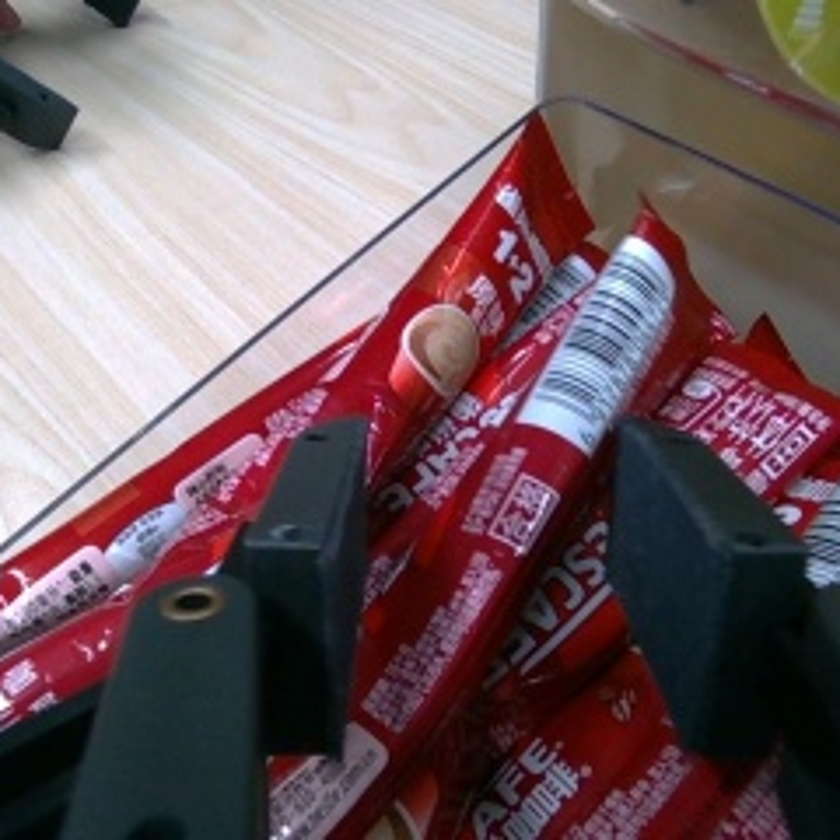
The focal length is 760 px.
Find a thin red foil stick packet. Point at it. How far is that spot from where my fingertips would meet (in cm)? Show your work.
Where the fingertips would meet: at (475, 464), depth ≈ 11.2 cm
Thin red foil stick packet: at (439, 621), depth ≈ 9.6 cm
Ahead = object depth − fingertip depth = 9.6 − 11.2 = -1.6 cm
Right of the fingertips ≈ -0.6 cm
Down from the fingertips ≈ 1.9 cm
Total distance = √(ahead² + right² + down²) = √((-1.6)² + (-0.6)² + 1.9²) = 2.6 cm
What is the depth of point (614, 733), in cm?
9.9
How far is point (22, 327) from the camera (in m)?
0.235
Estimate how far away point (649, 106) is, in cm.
12.9
